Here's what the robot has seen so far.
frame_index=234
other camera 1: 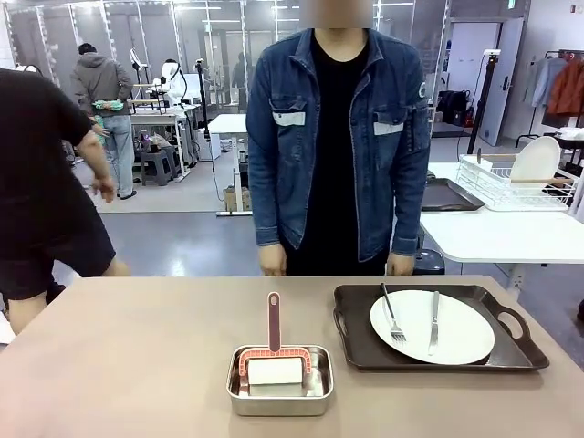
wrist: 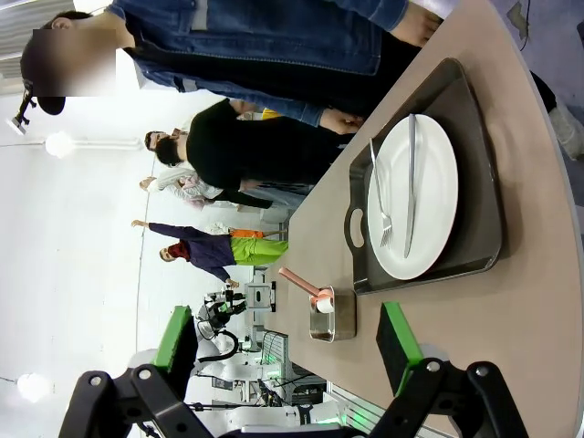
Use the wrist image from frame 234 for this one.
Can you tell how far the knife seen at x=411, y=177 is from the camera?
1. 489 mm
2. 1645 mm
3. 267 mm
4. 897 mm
1
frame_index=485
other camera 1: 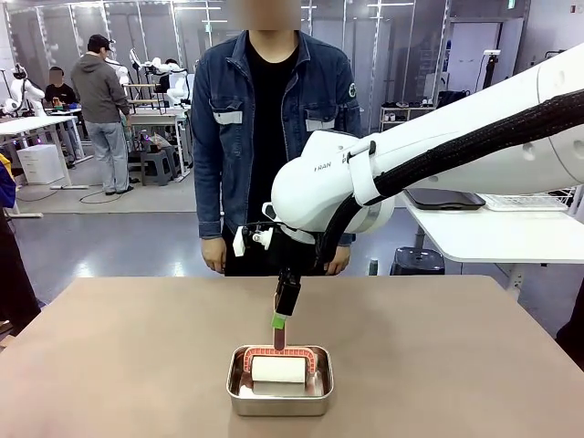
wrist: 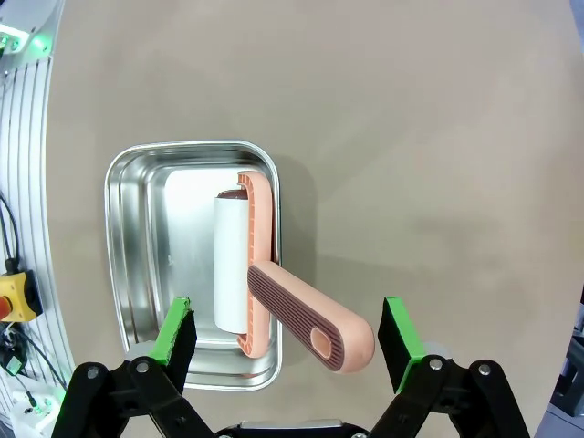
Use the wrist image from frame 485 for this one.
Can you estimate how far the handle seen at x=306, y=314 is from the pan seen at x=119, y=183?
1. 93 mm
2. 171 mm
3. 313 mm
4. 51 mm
2
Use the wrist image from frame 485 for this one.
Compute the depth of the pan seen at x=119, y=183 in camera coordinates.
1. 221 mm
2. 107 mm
1
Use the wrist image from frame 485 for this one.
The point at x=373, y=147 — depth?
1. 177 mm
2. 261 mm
2
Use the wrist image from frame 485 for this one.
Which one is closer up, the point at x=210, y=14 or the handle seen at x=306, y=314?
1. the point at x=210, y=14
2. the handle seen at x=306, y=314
2
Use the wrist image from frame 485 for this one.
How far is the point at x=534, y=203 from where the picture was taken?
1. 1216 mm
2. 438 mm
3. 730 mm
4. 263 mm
4
